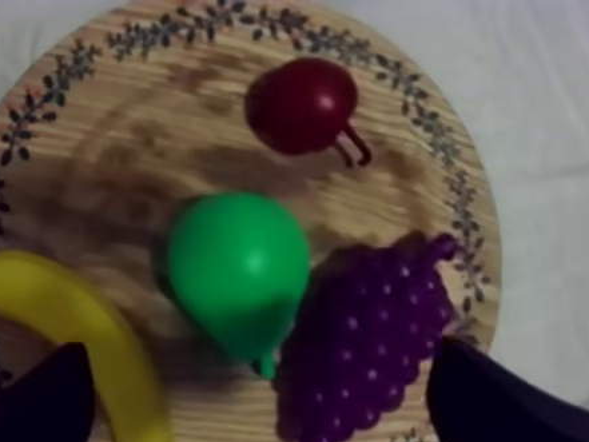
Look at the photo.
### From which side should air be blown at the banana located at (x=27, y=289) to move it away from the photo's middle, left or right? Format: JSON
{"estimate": "right"}

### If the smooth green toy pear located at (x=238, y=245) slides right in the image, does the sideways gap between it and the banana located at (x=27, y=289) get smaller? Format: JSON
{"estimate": "no"}

